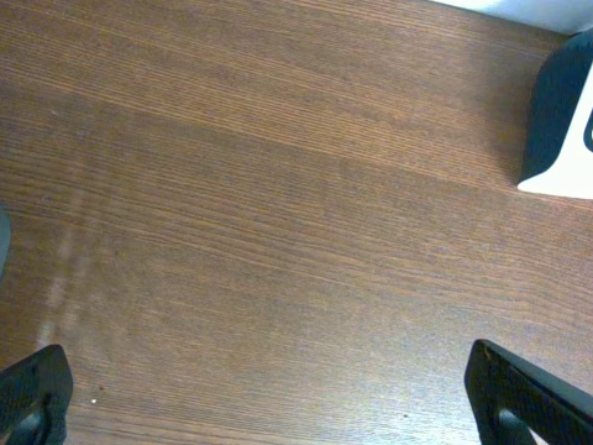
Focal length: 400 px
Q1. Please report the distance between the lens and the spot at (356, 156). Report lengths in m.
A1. 0.345 m

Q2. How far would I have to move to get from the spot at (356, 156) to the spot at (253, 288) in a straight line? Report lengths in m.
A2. 0.141 m

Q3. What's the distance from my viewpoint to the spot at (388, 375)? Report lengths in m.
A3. 0.346 m

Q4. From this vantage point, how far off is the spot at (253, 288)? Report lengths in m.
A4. 0.333 m

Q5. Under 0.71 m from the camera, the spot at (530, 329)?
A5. yes

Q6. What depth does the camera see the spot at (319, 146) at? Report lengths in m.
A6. 0.342 m

